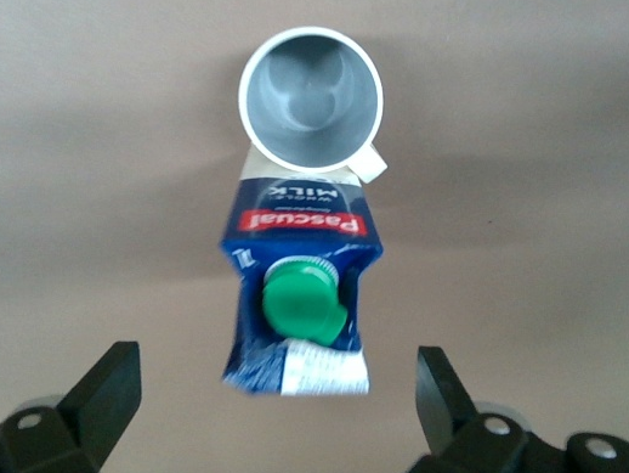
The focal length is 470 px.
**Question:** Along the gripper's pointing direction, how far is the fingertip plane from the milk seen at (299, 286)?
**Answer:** Close to 4 cm.

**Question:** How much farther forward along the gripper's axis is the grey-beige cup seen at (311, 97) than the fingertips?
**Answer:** Close to 20 cm.

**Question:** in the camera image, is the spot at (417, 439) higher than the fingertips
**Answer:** No.

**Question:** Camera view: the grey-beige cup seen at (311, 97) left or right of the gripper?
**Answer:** Going by the photo, right.

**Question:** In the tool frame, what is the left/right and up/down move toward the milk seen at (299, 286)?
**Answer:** Shift 1 cm right and 2 cm up.

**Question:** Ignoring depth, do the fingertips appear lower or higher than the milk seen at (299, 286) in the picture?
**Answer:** The fingertips are lower in the picture.

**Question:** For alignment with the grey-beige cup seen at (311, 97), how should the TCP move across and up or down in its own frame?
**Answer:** Shift 1 cm right and 12 cm up.

